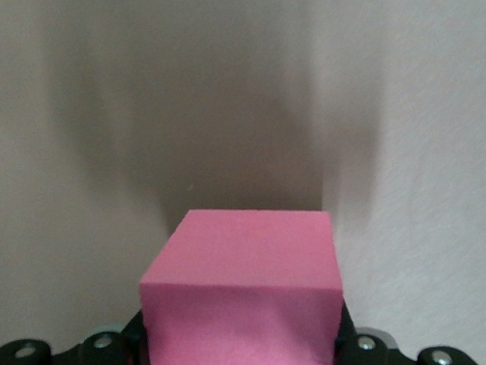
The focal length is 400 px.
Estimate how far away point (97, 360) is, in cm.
10.3
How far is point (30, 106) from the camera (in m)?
0.186
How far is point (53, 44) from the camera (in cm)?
17.8
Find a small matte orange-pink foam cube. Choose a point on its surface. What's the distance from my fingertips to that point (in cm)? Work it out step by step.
Where the fingertips would meet: at (249, 318), depth ≈ 16.4 cm
Small matte orange-pink foam cube: at (243, 288), depth ≈ 11.6 cm
Ahead = object depth - fingertip depth = 11.6 - 16.4 = -4.8 cm
Right of the fingertips ≈ 0.1 cm
Down from the fingertips ≈ -2.7 cm
Total distance = √(ahead² + right² + down²) = √((-4.8)² + 0.1² + (-2.7)²) = 5.5 cm
